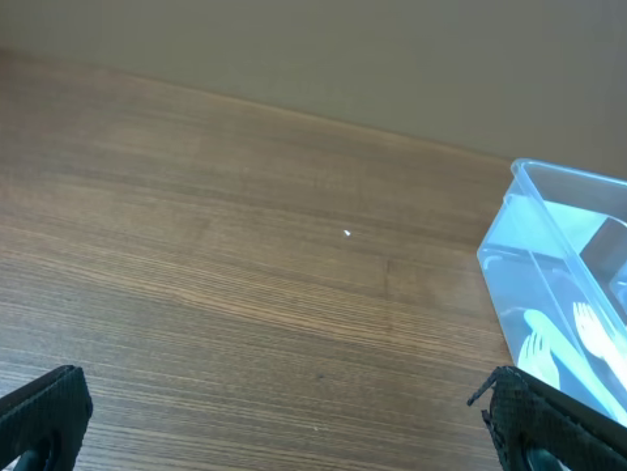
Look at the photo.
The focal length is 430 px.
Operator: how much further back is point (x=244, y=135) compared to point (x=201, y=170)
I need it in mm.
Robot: 78
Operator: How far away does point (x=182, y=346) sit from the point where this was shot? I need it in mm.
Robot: 273
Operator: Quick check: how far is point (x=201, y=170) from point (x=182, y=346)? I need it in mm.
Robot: 221
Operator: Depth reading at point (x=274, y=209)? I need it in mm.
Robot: 413
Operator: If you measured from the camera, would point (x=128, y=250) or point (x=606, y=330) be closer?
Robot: point (x=606, y=330)
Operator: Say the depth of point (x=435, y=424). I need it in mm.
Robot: 271
